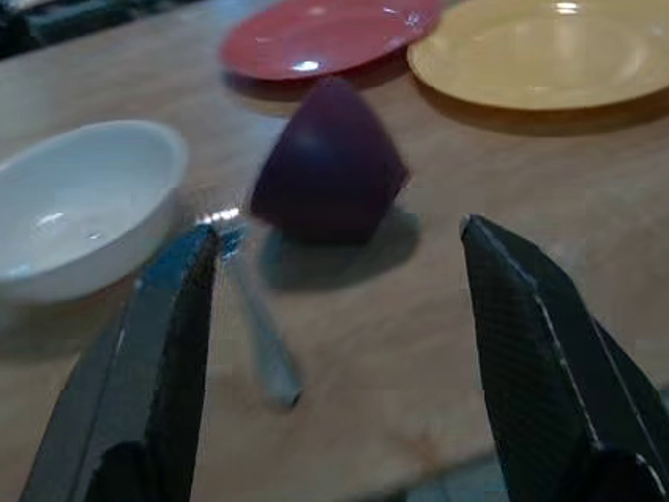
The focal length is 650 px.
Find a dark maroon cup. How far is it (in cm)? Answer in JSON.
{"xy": [333, 174], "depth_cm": 32.4}
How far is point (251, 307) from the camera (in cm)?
34.7
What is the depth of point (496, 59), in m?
0.512
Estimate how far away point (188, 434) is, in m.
0.082
